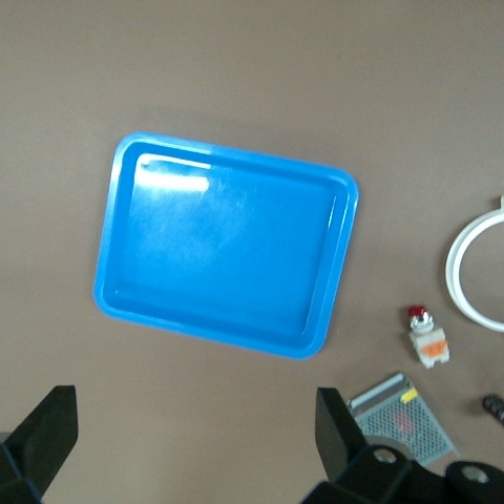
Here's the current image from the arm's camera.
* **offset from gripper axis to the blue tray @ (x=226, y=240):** 0.02 m to the right and 0.05 m up
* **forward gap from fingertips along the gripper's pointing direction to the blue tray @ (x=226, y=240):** 0.43 m
